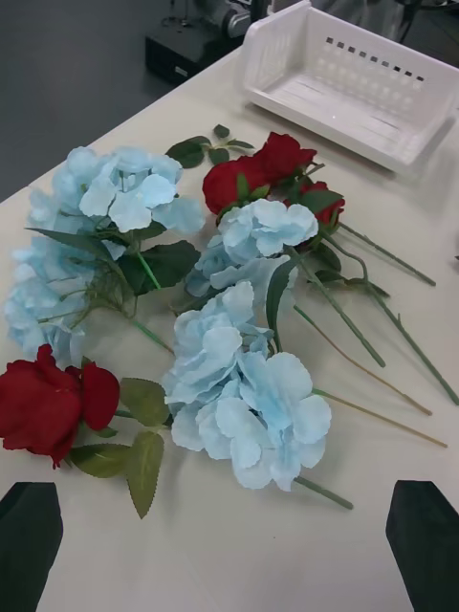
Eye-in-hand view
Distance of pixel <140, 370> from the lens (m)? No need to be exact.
0.36 meters, roughly.
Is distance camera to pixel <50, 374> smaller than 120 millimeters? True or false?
False.
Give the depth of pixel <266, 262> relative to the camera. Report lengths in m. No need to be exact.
I'd say 0.34 meters.
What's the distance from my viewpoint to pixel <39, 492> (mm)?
I'd say 97 millimeters.
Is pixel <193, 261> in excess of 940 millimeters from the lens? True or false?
False.
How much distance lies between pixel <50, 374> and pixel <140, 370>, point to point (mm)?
Roughly 96 millimeters.
